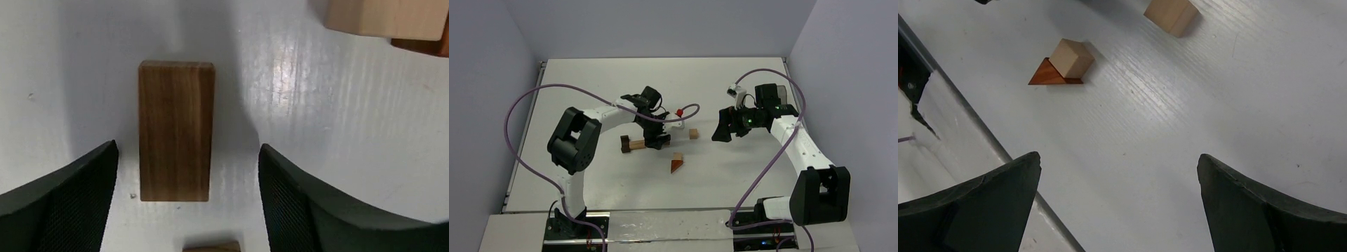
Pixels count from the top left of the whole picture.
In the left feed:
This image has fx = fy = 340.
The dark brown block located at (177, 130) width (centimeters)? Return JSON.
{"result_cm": 2.9}
